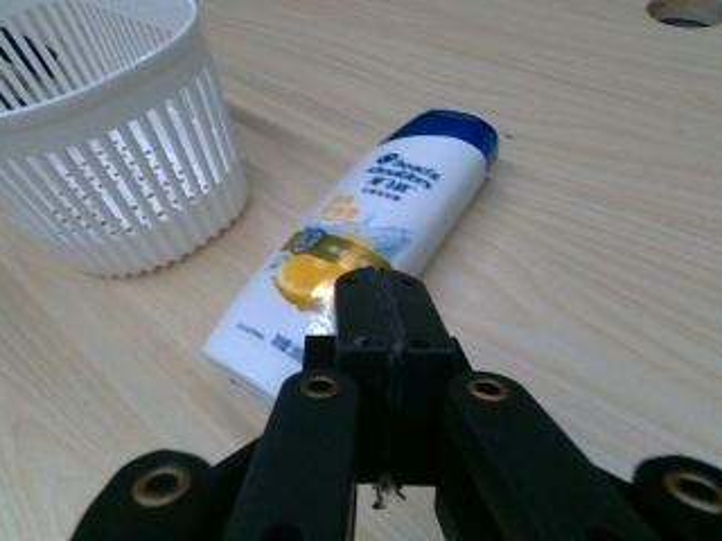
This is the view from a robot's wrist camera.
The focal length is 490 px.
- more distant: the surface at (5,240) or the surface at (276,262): the surface at (5,240)
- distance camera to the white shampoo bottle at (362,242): 20 cm
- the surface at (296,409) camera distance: 7 cm
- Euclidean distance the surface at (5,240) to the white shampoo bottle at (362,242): 22 cm
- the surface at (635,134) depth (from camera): 27 cm
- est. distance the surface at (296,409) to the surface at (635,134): 27 cm
